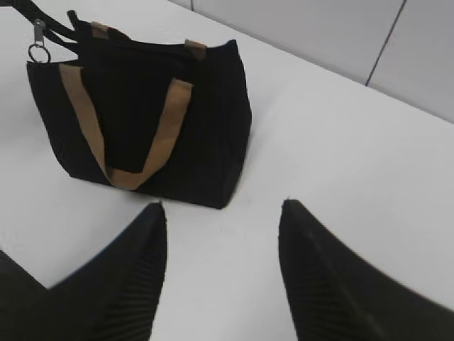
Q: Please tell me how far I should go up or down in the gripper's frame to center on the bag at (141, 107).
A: Down by 42 mm.
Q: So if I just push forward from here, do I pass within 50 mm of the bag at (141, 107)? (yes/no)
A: No.
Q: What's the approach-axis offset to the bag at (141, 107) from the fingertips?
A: Roughly 296 mm.
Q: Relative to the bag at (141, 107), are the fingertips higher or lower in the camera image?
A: Lower.
